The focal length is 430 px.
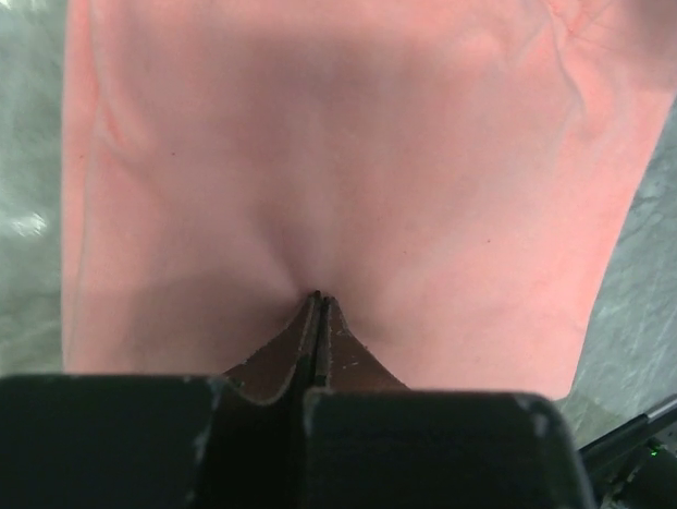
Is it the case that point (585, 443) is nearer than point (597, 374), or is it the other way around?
point (597, 374)

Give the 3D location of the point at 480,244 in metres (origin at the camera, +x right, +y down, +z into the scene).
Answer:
(0.064, -0.004, 0.192)

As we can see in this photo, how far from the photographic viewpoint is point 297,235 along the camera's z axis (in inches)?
5.71

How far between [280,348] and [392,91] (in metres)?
0.10

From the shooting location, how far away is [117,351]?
126mm

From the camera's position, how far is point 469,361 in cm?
21.8

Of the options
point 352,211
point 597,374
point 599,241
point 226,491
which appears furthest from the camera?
point 597,374

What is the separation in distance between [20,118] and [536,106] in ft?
0.58

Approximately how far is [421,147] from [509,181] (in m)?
0.05

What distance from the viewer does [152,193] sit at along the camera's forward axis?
11.5cm

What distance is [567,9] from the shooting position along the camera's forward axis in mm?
169

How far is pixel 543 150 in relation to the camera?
0.19 meters

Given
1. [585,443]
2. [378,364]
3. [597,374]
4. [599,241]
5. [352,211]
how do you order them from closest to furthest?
[378,364] → [352,211] → [599,241] → [597,374] → [585,443]

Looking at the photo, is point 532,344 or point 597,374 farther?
point 597,374

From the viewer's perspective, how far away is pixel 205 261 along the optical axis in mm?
130

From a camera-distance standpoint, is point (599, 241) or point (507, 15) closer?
point (507, 15)

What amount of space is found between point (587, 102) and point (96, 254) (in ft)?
0.66

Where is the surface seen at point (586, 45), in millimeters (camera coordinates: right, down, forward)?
(106, -89, 179)

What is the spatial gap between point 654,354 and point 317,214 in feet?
1.09

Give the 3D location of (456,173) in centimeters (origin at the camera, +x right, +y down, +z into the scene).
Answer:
(4.8, -3.3, 17.3)

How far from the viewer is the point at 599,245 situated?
0.782 ft

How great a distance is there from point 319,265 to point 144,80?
80 mm

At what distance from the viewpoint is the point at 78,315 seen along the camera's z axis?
11.5 cm
